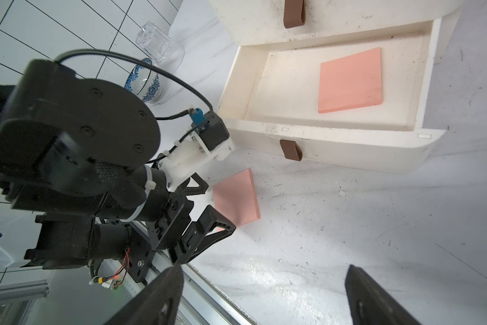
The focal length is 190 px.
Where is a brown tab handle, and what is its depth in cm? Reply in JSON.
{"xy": [296, 13], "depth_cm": 18.9}
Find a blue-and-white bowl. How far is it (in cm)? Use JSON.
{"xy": [149, 93], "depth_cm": 49.1}
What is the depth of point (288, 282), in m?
0.24
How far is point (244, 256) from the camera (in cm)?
27.9
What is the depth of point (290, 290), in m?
0.24
